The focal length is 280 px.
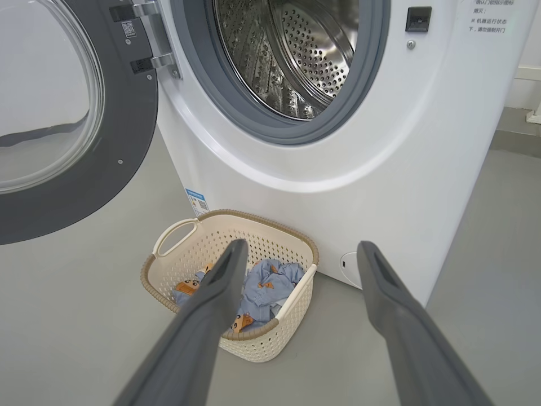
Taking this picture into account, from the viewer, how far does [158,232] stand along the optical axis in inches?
30.24

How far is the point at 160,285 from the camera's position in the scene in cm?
50.6

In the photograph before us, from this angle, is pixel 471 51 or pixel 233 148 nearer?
pixel 471 51

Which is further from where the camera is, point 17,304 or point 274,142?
point 17,304

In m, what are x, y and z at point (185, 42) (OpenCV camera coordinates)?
(-0.129, -0.244, 0.427)

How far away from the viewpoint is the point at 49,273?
27.31 inches

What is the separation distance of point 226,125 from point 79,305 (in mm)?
494

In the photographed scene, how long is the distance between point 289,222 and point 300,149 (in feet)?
0.497

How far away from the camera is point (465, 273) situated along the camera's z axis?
0.526 metres

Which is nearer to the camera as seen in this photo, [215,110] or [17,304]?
[215,110]

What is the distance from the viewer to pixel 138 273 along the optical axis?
0.657 metres

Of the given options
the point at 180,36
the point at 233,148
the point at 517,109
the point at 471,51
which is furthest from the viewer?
the point at 517,109

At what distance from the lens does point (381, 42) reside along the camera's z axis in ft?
0.903

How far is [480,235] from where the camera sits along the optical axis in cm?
59.1

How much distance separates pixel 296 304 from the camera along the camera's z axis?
40.5 centimetres

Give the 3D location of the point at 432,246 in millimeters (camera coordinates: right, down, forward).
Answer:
(217, 58, 357)

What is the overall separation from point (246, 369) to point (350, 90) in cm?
44.6

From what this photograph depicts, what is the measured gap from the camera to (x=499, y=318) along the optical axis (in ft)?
1.466

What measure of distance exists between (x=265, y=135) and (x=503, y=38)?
316mm

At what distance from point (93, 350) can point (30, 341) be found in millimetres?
144

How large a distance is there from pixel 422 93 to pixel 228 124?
313 mm

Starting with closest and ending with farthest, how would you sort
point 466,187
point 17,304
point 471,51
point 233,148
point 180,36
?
point 471,51
point 466,187
point 180,36
point 233,148
point 17,304

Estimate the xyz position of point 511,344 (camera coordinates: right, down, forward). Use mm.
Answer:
(392, 231, 412)
